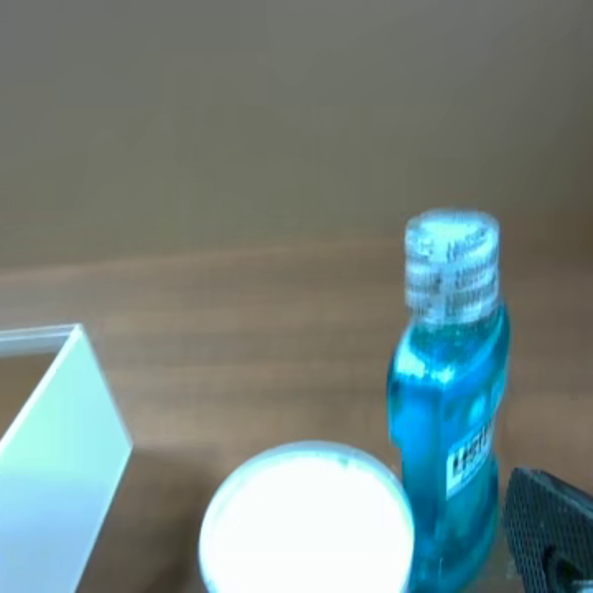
Is the blue bottle at pixel <452, 353> less than 0.05 meters from where the fingers end? True or false?
Answer:
False.
